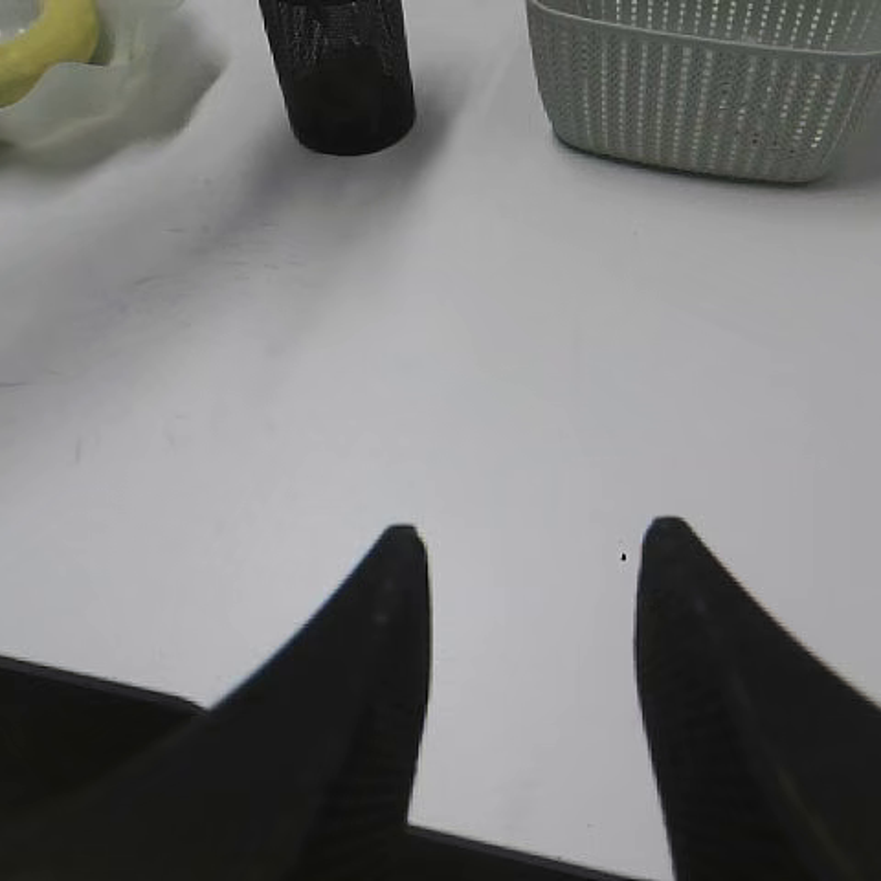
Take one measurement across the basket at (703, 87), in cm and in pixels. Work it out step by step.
Actual size ≈ 17.6 cm
Opposite edges: (540, 90), (876, 90)
Size in the image = 876 - 540 = 336 px
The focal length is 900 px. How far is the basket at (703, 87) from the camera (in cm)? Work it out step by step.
Depth = focal length · actual size / size in the image = 900 · 17.6 / 336 = 47.1 cm
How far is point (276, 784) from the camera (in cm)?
6.5
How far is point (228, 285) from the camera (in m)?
0.46
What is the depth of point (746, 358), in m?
0.43
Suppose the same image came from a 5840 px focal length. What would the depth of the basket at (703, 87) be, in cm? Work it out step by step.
Depth = focal length · actual size / size in the image = 5840 · 17.6 / 336 = 305.9 cm
